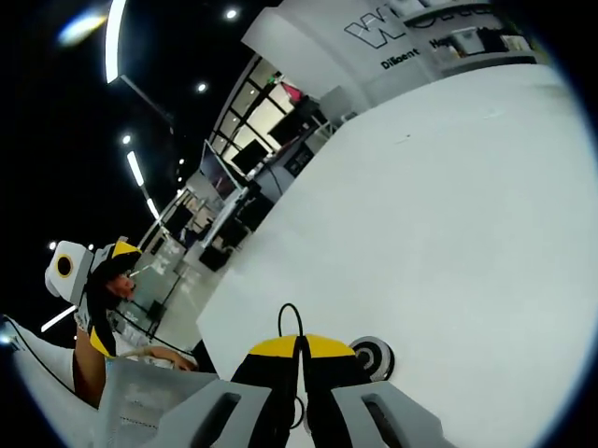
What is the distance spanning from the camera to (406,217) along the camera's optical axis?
22.1 centimetres

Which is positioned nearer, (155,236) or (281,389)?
(281,389)

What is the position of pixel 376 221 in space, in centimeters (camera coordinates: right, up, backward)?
(10.4, 2.3, -26.1)

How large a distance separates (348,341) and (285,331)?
9.8cm

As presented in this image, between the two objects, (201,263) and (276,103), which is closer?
(276,103)

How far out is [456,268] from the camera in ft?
0.441

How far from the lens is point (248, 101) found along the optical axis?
9.867ft

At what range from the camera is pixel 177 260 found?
4.337m

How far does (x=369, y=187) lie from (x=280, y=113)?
343.4cm

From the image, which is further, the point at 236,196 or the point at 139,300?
the point at 139,300

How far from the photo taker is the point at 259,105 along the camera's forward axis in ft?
9.919

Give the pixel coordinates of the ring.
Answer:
(289, 320)

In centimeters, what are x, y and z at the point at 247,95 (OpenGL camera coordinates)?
(-102.2, 269.8, -290.8)

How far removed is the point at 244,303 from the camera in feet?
1.202

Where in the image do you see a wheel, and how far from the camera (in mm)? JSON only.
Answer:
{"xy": [374, 358], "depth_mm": 121}

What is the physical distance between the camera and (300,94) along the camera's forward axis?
6.118 feet

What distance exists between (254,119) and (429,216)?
13.325 feet

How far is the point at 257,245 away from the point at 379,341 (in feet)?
1.507

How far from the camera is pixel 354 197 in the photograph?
0.346 meters
